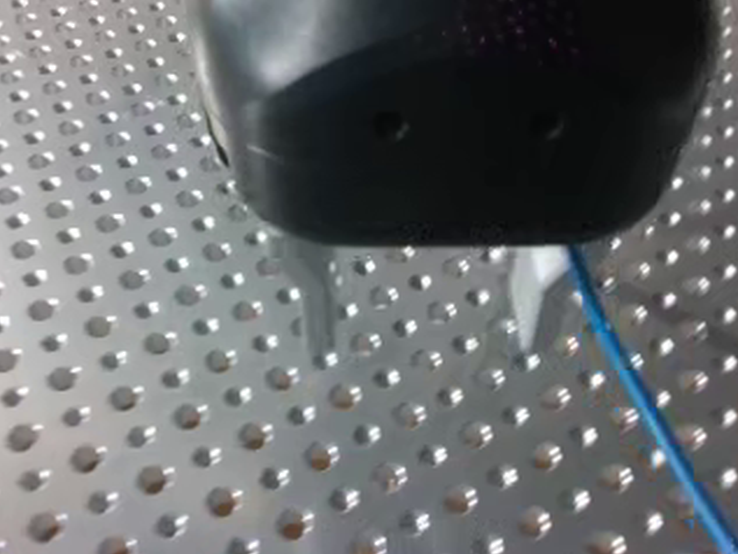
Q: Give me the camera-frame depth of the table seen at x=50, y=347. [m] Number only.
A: 0.216
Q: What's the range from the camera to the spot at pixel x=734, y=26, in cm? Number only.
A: 34.9
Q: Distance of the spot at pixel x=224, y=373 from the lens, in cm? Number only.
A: 21.3
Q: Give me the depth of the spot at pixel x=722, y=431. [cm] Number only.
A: 20.8
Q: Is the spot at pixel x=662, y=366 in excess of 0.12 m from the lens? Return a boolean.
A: true
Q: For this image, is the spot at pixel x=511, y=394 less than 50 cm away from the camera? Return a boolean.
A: true
